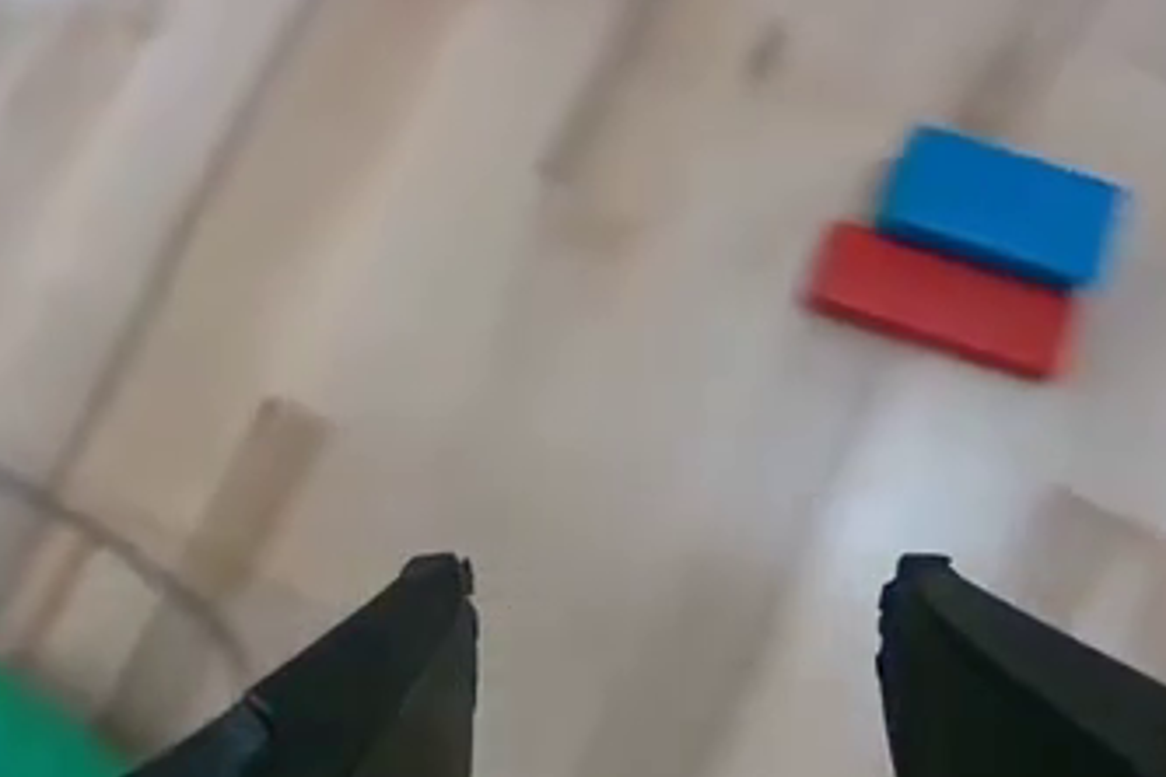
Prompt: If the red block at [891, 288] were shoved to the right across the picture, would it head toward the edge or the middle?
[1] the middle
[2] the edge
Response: 2

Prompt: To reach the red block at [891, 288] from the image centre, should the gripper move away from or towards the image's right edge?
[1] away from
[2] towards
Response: 2

